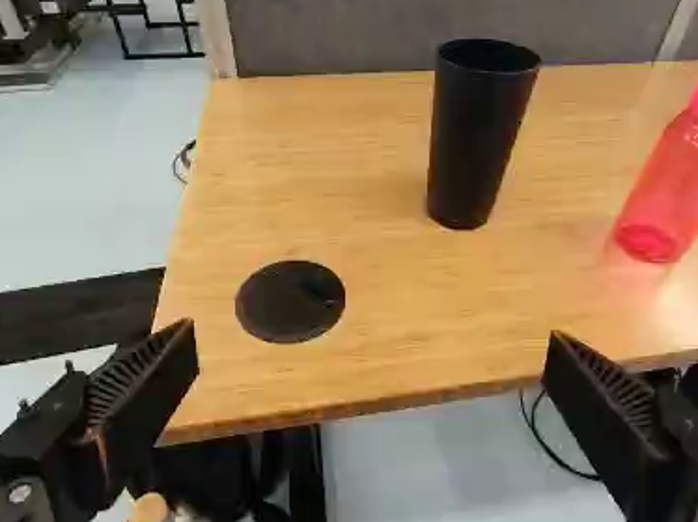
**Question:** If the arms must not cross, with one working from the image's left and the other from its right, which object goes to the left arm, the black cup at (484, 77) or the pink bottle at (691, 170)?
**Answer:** The black cup

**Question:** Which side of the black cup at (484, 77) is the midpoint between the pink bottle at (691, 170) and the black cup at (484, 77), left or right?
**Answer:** Right

